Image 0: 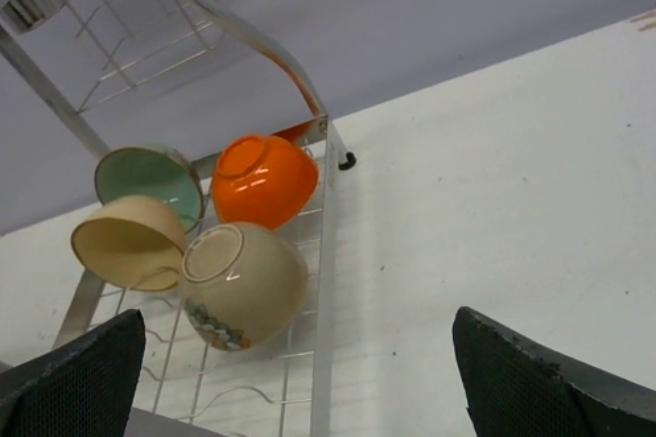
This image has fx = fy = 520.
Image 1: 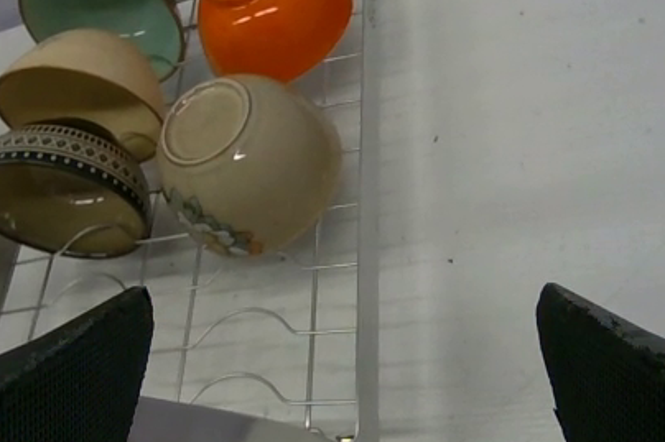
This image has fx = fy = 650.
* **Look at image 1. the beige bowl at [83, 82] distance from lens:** 0.399 m.
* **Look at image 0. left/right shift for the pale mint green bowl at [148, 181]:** Left: 0.161 m.
